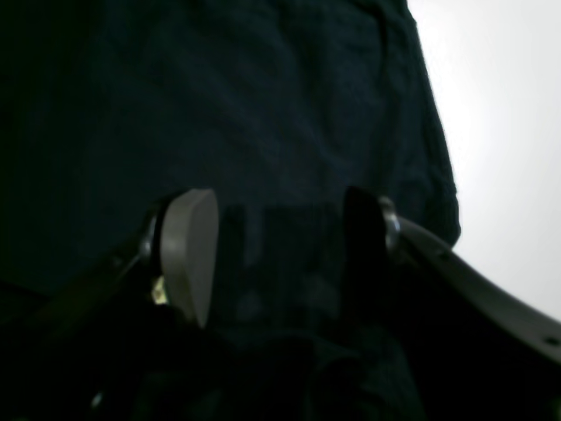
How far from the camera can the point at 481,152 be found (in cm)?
23.3

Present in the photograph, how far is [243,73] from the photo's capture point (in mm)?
218

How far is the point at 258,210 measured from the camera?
0.201 meters

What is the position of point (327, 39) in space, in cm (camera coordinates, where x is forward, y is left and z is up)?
(23.2, -3.4, 12.4)

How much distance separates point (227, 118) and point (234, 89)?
0.022m

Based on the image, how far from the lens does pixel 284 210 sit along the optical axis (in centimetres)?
20.2

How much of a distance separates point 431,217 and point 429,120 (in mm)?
71

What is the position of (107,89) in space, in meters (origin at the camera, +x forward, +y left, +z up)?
(0.199, 0.109, 0.076)

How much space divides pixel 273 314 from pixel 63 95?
0.594ft

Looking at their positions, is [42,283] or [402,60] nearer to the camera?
[42,283]

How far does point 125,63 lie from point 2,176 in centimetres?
9.8

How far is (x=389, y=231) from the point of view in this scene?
0.083 m

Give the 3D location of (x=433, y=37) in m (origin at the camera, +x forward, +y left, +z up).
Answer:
(0.249, -0.118, 0.134)

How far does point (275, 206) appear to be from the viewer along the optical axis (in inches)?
7.95

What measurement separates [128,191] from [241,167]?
69 mm

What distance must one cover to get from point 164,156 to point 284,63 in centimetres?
10.6

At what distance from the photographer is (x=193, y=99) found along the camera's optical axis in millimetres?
208

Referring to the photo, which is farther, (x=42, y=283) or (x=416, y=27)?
(x=416, y=27)

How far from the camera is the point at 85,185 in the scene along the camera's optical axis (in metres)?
0.185

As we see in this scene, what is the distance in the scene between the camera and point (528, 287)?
8.55 inches

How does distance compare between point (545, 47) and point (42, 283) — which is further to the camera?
point (545, 47)
